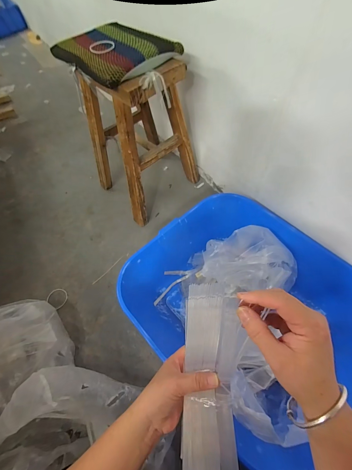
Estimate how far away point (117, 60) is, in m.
0.62
